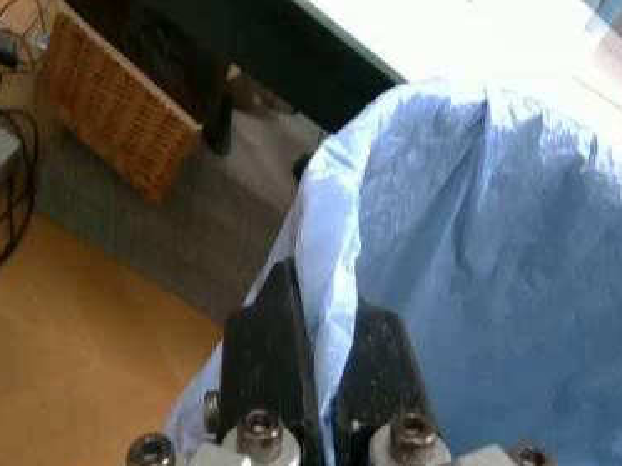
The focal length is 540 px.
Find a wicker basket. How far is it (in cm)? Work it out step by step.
Location: (102, 96)
Endpoints: (81, 139), (140, 72)
Apparent size = √((140 − 81)² + (139 − 72)²) = 89 px
True size ≈ 16.7 cm
Depth = focal length × true size ÷ apparent size = 540 × 16.7 ÷ 89 = 101.3 cm
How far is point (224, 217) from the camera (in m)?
1.20
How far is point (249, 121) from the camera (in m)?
1.45
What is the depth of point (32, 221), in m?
1.05
